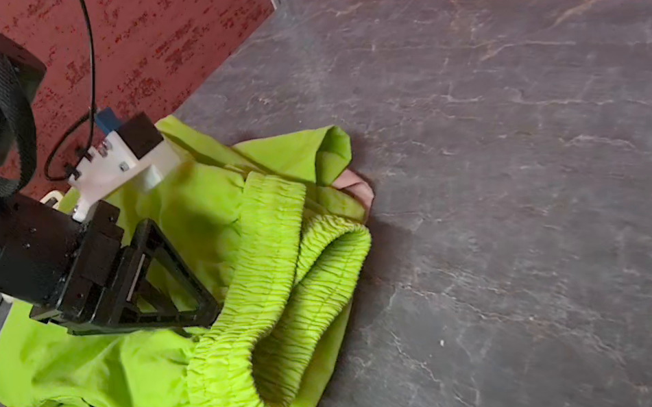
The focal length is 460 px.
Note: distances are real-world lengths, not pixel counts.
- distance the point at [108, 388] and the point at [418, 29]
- around 46.9 cm
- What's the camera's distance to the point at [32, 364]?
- around 30.2 cm
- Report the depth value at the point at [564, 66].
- around 43.4 cm
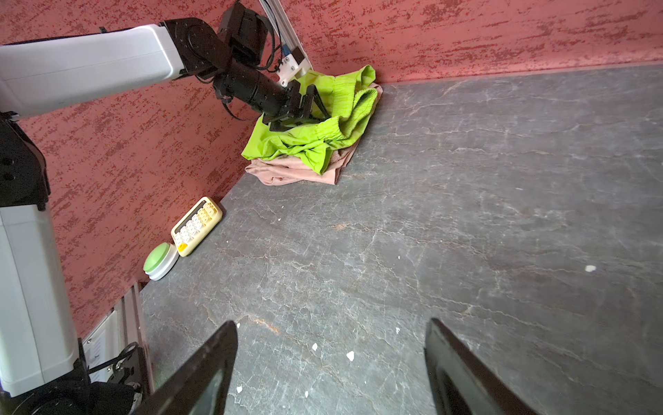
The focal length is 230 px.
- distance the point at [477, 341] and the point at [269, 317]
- around 26.0 cm
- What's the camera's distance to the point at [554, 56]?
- around 36.3 cm
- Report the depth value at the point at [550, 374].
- around 18.5 cm
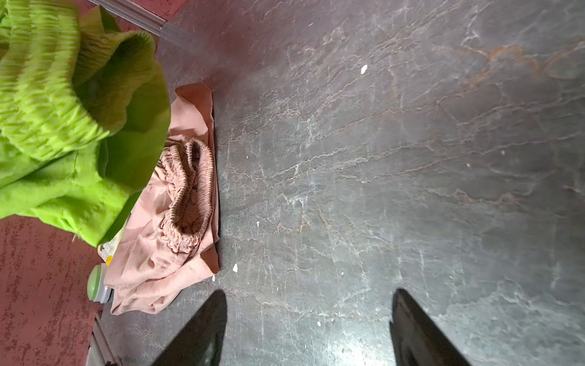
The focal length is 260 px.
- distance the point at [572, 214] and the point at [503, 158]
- around 3.7 cm
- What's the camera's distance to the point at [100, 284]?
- around 61.7 cm
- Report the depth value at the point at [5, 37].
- around 18.4 cm
